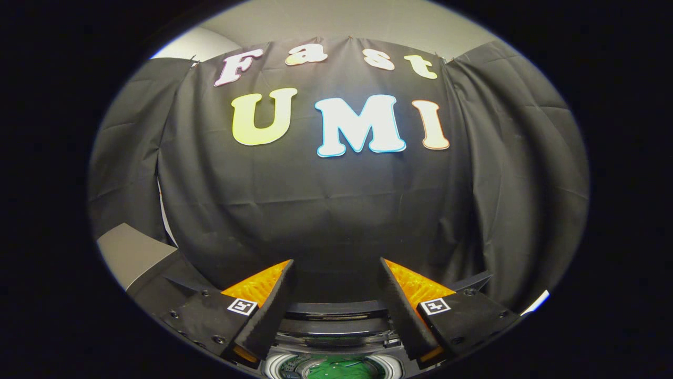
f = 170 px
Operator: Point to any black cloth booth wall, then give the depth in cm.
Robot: (336, 210), 68.1 cm
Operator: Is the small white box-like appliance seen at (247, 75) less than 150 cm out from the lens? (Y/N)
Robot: Not in view
